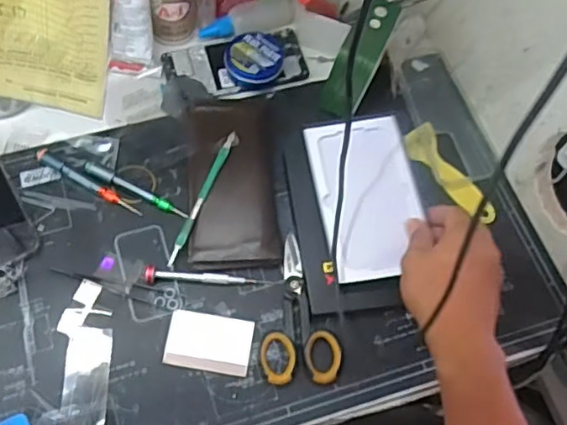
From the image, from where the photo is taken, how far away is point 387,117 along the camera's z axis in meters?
0.618

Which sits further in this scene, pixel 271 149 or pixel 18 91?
pixel 271 149

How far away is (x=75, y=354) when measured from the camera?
2.797ft

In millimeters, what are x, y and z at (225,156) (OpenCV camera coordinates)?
(-57, -55, 584)

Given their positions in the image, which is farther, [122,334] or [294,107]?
[294,107]

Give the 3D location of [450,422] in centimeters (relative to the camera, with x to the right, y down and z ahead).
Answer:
(11.7, 14.7, 42.6)

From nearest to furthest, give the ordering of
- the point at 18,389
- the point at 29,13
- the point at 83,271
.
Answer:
the point at 29,13, the point at 18,389, the point at 83,271

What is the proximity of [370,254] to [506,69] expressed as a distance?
227 mm

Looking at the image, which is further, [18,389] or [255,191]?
[255,191]

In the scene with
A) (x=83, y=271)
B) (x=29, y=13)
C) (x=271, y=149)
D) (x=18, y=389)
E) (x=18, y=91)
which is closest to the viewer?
(x=29, y=13)

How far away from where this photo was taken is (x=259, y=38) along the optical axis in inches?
25.62

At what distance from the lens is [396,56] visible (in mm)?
665

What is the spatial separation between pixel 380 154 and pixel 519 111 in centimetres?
13.5

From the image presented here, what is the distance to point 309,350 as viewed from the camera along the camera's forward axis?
1.727 ft

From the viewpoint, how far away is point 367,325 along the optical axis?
55.3 centimetres

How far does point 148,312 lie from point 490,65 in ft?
1.379

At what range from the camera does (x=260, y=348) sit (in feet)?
1.732

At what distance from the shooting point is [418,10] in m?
0.687

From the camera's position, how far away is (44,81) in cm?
28.1

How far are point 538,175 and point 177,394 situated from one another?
1.303ft

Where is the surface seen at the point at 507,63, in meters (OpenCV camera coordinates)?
(0.216, -0.144, 0.589)

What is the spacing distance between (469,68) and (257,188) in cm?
27.6

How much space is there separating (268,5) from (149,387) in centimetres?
43.8
